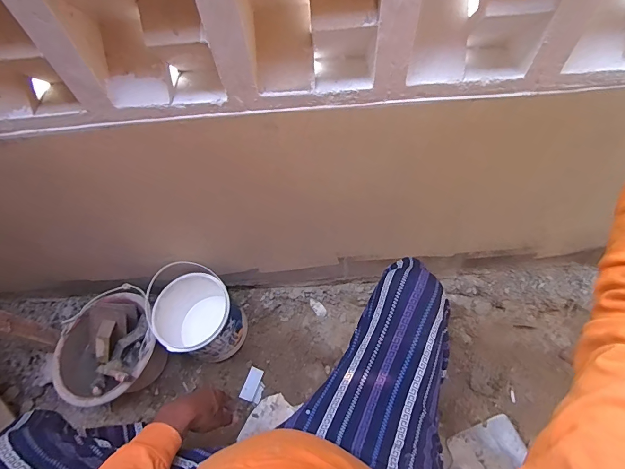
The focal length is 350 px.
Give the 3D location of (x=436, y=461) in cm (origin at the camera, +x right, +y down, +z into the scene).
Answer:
(18.1, 33.3, 51.3)

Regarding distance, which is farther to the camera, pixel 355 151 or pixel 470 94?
pixel 355 151

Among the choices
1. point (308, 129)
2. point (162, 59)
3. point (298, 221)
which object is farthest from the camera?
point (298, 221)

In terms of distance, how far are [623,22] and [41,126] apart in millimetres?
817

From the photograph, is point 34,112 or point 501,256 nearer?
point 34,112

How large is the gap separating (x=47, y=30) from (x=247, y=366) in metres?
0.836

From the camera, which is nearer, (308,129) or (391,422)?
(391,422)

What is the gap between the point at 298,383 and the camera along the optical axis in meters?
0.970

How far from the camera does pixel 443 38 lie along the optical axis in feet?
1.518

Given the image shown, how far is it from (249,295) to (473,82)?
79.0cm

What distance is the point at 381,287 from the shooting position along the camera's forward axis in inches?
22.96

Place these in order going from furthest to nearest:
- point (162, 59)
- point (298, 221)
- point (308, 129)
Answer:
point (298, 221), point (308, 129), point (162, 59)

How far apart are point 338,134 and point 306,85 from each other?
0.412 metres

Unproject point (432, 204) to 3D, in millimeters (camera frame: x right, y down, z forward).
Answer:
(311, -79, 909)

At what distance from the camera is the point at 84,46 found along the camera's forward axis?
44.8cm

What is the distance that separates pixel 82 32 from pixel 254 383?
2.819 feet

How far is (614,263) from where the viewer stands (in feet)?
0.908

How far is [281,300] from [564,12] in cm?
85.6

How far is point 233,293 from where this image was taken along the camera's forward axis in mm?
1028

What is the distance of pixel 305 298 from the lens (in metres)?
1.022

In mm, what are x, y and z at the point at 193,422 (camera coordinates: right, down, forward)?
(-196, 310, 578)

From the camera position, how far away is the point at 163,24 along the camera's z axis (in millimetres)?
421

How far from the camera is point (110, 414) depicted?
2.888 feet
